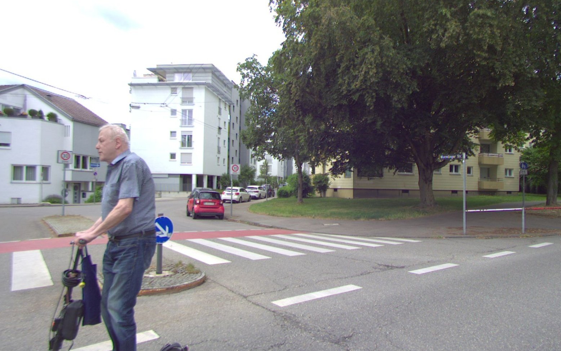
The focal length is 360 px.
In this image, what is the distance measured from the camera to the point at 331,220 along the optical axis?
17.3 meters

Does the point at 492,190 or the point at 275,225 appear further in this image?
the point at 492,190

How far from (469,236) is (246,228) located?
27.8 ft

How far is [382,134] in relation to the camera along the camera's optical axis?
19685 mm

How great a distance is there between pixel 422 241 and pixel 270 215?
35.7 feet

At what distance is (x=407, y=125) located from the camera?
18.8m

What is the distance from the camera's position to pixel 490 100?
15355mm

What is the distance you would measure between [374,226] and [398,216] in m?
3.35

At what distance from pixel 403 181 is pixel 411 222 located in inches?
718

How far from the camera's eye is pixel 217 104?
176 feet

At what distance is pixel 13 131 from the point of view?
32.2 m

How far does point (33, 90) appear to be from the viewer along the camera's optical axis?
35.8m

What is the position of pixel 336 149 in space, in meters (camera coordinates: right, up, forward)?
(3.49, 1.54, 21.94)

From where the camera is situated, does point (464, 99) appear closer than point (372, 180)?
Yes

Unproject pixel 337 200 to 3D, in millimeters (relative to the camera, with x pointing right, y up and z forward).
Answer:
(4563, -1943, 28186)

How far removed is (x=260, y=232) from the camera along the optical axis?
13111mm

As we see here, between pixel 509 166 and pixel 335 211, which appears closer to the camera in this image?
pixel 335 211

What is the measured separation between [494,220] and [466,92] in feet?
20.0

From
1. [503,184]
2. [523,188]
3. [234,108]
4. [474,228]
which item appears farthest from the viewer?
[234,108]

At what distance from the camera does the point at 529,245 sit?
9.73 metres

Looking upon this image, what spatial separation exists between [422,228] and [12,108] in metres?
38.2

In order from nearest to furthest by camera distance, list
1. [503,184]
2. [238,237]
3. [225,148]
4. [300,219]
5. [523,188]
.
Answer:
[238,237]
[300,219]
[503,184]
[523,188]
[225,148]

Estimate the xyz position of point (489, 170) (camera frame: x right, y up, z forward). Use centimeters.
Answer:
(2425, 55, 4019)
